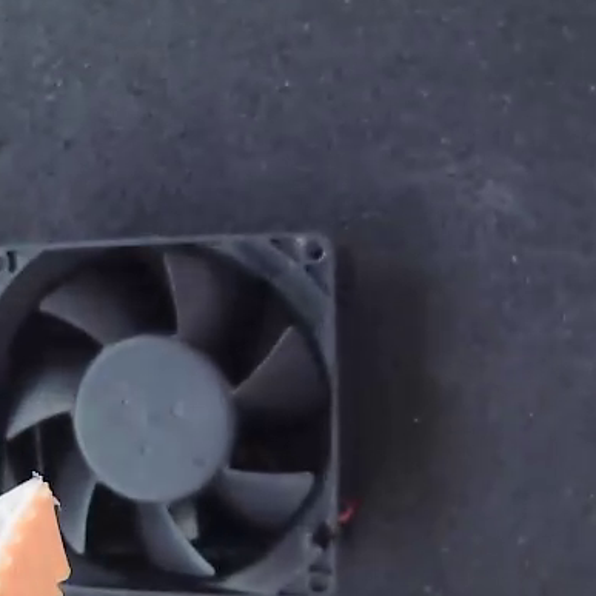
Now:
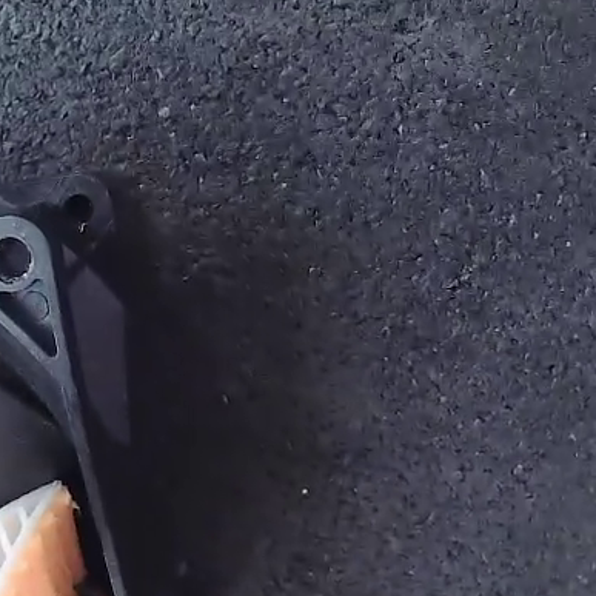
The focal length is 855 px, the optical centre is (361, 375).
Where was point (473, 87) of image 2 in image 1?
[510, 214]
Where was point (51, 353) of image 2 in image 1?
[324, 295]
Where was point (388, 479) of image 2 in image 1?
[462, 417]
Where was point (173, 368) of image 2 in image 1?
[356, 346]
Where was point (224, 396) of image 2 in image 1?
[381, 363]
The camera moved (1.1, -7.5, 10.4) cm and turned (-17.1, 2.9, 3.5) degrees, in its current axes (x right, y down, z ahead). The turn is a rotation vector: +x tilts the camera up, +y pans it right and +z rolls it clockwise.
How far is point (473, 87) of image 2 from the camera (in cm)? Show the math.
Same point in image 1: (510, 214)
Lens distortion: too large to triangulate
Depth by eye ≈ 10.5 cm
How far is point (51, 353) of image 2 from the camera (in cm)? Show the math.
Same point in image 1: (324, 295)
Lens distortion: too large to triangulate
Depth by eye ≈ 8.5 cm
